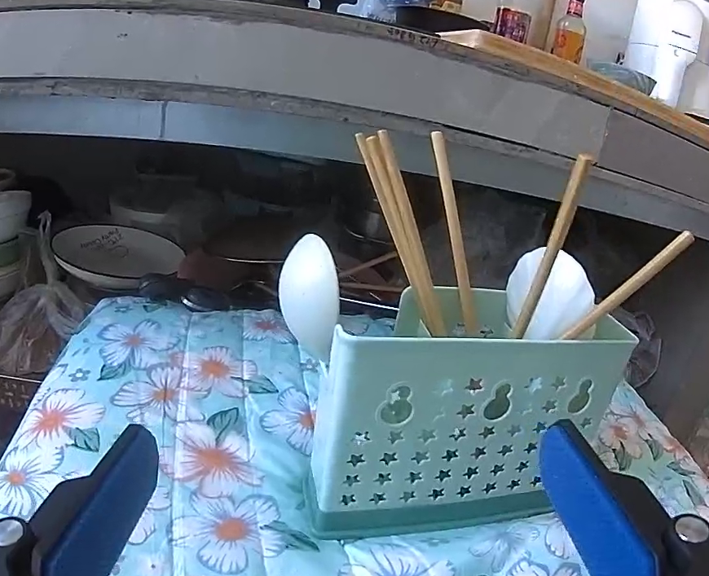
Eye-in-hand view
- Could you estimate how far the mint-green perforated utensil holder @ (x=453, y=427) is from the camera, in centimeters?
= 26.0
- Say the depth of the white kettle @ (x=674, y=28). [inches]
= 26.4
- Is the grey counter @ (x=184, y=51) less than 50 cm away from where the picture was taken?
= yes
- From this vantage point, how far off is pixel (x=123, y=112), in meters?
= 0.366
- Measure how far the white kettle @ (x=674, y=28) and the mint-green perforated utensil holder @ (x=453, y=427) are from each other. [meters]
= 0.854
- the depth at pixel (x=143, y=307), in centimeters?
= 45.6
